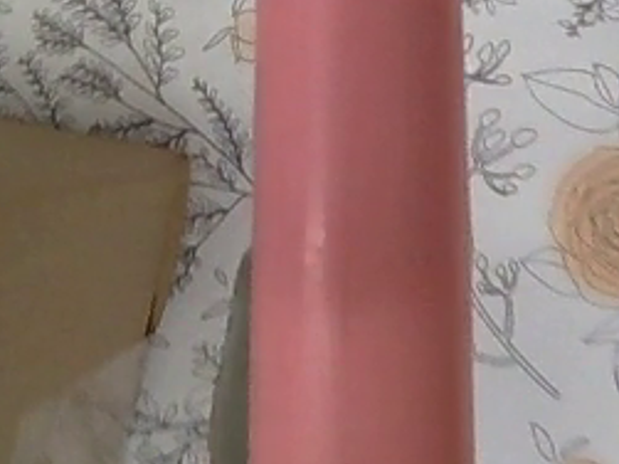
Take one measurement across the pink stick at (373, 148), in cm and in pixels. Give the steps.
Actual size ≈ 1.2 cm
Edges: (257, 148), (464, 148)
Size in pixels = 464 - 257 = 207 px
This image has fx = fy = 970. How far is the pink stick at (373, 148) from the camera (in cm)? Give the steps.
Depth = focal length × actual size / size in pixels = 970 × 1.2 / 207 = 5.6 cm
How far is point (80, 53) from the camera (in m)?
0.258
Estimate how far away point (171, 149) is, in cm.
25.3
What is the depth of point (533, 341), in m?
0.241
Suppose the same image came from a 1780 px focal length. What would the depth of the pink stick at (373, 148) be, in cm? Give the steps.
Depth = focal length × actual size / size in pixels = 1780 × 1.2 / 207 = 10.3 cm
